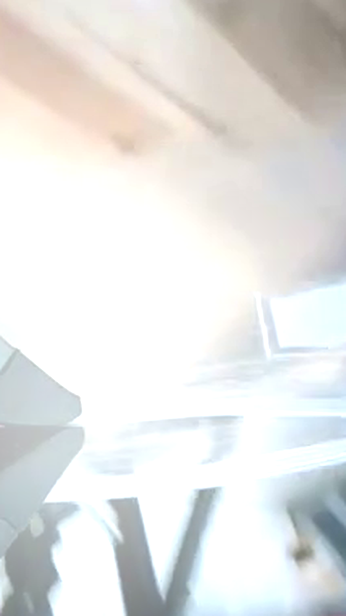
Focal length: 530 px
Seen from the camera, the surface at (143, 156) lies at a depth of 14.0 inches.
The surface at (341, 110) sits 14.7 inches from the camera.
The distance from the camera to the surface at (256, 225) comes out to 16.8 inches.
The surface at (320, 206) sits 16.9 inches from the camera.
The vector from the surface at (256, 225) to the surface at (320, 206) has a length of 2.1 inches.
